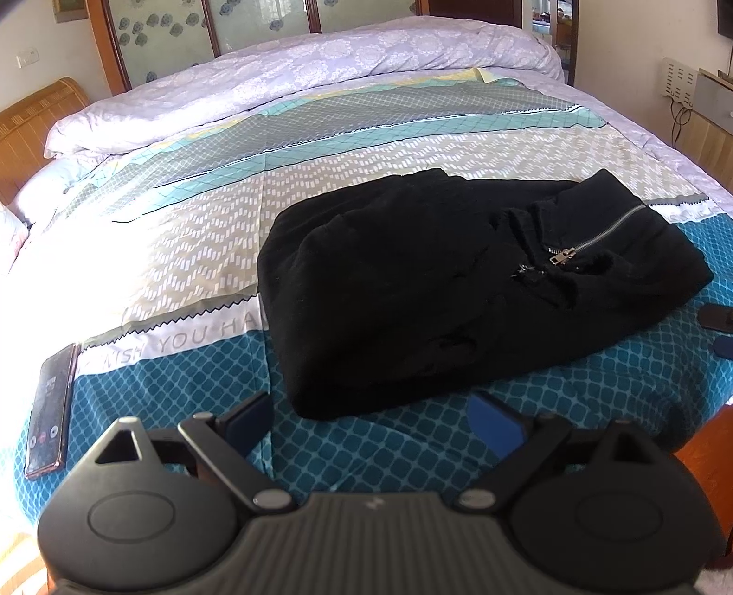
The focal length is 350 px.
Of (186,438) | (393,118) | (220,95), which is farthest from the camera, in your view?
(220,95)

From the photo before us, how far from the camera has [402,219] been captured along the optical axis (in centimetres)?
25.5

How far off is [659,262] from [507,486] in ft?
0.979

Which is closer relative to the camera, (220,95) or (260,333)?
(260,333)

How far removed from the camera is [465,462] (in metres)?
0.174

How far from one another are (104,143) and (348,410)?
122.6 cm

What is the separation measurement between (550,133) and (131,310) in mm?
689

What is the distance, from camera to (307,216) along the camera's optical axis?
313mm

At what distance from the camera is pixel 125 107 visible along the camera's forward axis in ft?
2.942

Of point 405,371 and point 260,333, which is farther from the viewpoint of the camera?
point 260,333

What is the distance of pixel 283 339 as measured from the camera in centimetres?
20.5

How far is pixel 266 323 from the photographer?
27.7 cm

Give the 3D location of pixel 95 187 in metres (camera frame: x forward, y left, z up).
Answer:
(0.622, 0.663, 0.281)

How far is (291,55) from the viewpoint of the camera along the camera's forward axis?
35.07 inches

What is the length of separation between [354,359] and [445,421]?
67 millimetres

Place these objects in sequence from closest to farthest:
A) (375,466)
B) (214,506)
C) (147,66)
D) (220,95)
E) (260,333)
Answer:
(214,506) → (375,466) → (260,333) → (220,95) → (147,66)

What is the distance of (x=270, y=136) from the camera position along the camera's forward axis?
0.610 m

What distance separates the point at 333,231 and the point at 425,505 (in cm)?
22.2

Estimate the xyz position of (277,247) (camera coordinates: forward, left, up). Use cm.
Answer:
(29.3, 7.7, 4.4)

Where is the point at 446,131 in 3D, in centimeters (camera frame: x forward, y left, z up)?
(53.0, -13.4, 28.3)

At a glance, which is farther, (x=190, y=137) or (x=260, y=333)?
(x=190, y=137)

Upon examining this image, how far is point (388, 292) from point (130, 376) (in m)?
0.243

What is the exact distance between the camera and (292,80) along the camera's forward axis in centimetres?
87.9
